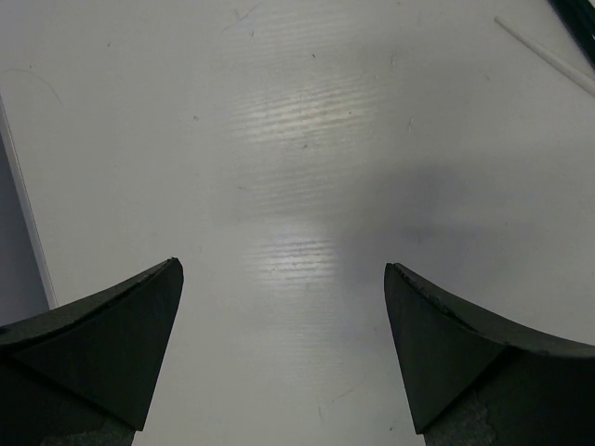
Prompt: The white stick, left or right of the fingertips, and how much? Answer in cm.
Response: About 16.1 cm right.

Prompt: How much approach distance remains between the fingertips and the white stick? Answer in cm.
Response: Approx. 11.6 cm.

